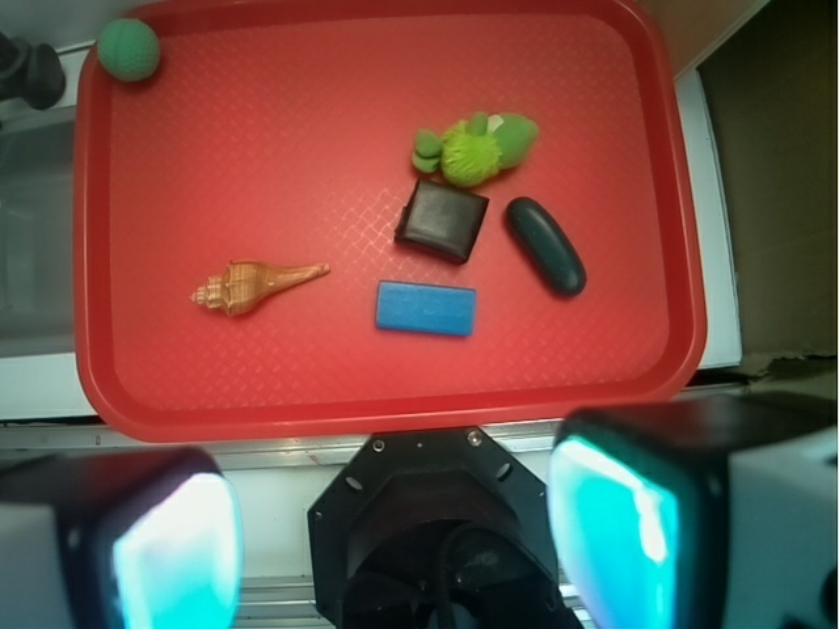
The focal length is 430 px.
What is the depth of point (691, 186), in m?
0.29
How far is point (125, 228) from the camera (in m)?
0.28
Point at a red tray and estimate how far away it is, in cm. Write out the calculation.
Pixel: (92, 236)
Opposite edges: (74, 221), (694, 221)
Size in pixels = 694 − 74 = 620 px
Actual size ≈ 40.4 cm
Distance from the camera = focal length × actual size ÷ size in pixels = 430 × 40.4 ÷ 620 = 28.0 cm
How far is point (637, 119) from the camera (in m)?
0.29
